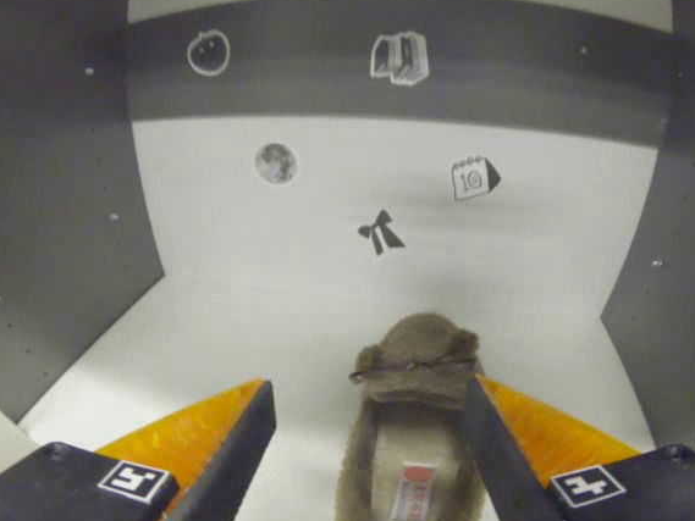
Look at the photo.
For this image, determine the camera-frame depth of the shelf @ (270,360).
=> 0.327 m
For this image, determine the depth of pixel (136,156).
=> 0.348 m
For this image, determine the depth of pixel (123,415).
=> 0.253 m
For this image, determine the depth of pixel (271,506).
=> 0.198 m
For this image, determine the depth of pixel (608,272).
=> 0.329 m
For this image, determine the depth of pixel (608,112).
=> 0.253 m
